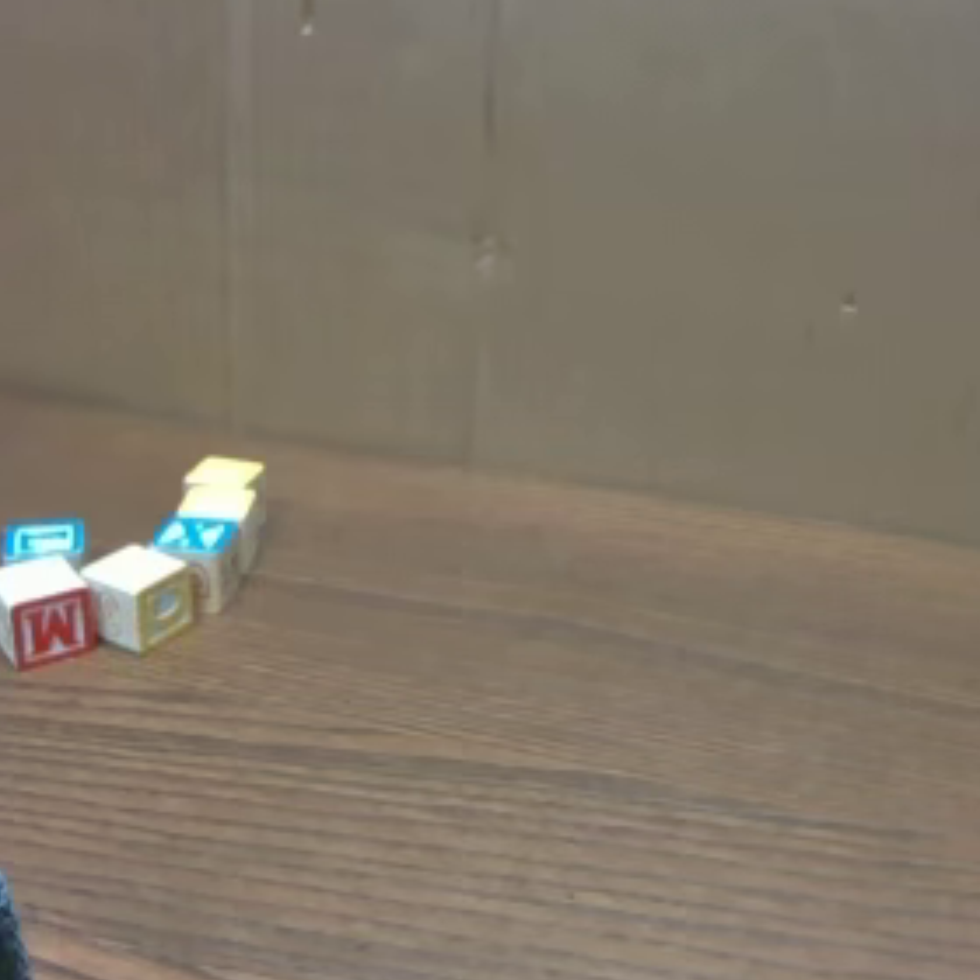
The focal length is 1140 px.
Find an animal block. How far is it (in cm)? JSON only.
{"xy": [33, 593], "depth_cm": 43.0}
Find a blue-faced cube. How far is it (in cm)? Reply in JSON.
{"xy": [197, 540], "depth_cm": 47.9}
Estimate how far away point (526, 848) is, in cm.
37.2
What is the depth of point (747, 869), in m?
0.370
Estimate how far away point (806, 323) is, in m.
0.584
